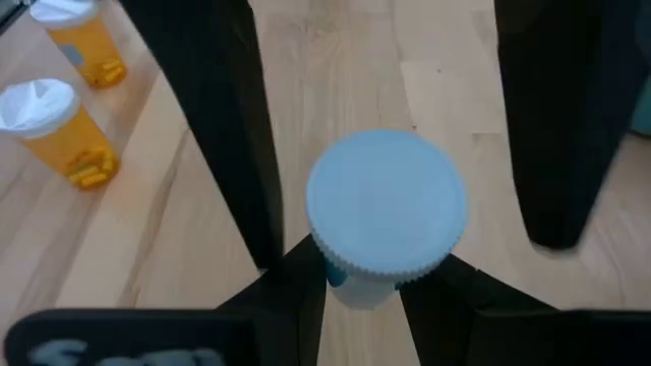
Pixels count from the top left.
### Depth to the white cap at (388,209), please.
About 0.051 meters.

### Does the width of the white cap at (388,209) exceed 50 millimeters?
No.

